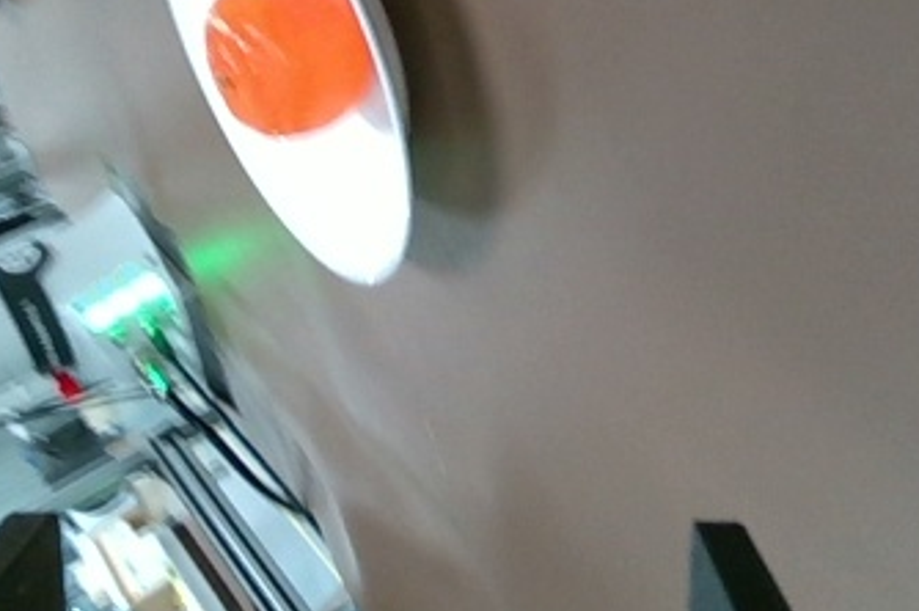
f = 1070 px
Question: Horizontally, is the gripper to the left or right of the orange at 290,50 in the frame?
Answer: Right

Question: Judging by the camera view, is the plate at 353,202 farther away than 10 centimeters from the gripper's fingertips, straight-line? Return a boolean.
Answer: True

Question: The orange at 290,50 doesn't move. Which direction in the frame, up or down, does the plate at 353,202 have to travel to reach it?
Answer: Up

